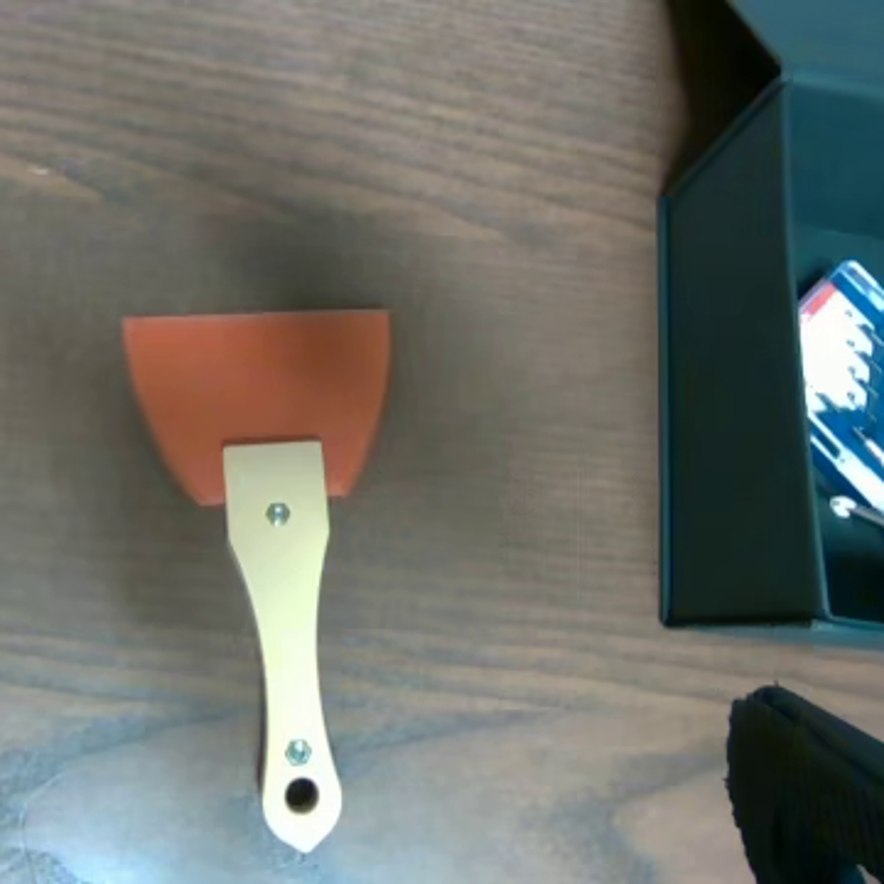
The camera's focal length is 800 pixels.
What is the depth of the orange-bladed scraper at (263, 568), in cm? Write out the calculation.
Physical span ≈ 17.1 cm
Edge pixels: (256, 316), (272, 831)
Span in the image = √((272 - 256)² + (831 - 316)²) = 515 px
Distance from the camera = focal length × physical span / span in the image = 800 × 17.1 / 515 = 26.6 cm
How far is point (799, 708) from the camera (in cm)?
8.5
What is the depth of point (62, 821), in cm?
24.7
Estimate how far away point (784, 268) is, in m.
0.249
